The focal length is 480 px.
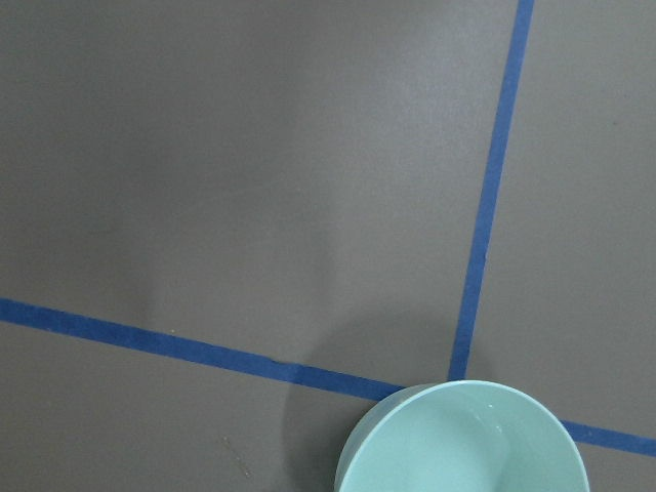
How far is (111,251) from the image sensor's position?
210mm

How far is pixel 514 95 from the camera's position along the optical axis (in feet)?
0.840

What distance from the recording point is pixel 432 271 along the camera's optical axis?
23.9 centimetres

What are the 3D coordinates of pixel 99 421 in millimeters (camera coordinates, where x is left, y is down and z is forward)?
(98, 75, 204)

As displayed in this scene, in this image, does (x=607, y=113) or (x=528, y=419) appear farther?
(x=607, y=113)

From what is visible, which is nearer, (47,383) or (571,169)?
(47,383)

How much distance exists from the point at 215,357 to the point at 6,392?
8.6 centimetres

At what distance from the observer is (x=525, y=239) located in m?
0.251

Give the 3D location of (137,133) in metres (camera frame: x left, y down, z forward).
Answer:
(0.086, -0.052, 0.217)

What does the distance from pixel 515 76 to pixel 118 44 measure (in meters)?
0.201

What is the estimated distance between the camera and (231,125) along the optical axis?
22.5cm

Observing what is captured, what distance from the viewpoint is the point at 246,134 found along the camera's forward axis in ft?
0.742

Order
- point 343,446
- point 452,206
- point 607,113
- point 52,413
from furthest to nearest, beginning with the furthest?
point 607,113, point 452,206, point 343,446, point 52,413

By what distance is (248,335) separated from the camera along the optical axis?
0.219 metres

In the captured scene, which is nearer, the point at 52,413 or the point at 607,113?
the point at 52,413

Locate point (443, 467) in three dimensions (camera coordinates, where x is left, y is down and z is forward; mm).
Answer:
(-55, 105, 227)

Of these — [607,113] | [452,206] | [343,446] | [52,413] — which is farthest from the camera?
[607,113]

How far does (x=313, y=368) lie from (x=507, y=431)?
9.7 cm

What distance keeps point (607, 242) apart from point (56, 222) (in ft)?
0.908

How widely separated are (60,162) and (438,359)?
0.198 metres

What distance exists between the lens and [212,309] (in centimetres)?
21.7

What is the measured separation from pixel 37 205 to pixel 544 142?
0.827 feet

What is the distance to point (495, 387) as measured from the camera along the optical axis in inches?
7.75
